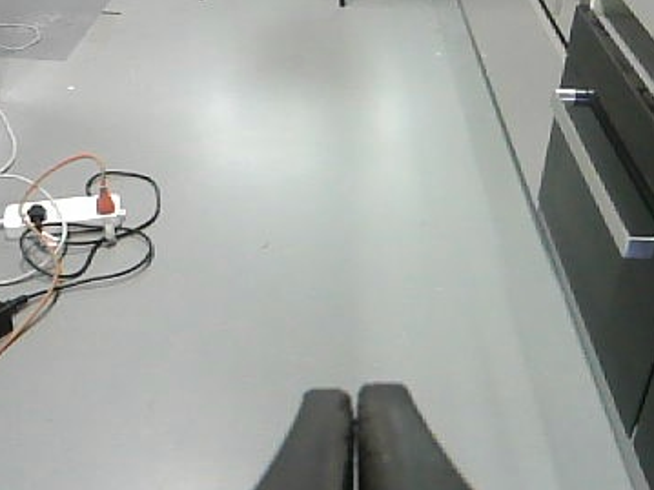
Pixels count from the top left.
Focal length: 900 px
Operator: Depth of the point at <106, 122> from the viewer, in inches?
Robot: Roughly 83.9 inches
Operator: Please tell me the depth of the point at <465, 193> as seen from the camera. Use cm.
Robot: Roughly 194.0 centimetres
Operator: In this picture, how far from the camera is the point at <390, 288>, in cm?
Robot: Roughly 164.8 centimetres
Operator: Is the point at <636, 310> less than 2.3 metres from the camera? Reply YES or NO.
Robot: YES
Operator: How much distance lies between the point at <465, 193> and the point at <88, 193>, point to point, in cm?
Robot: Roughly 79.4 centimetres
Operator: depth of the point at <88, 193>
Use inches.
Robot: Roughly 73.6 inches
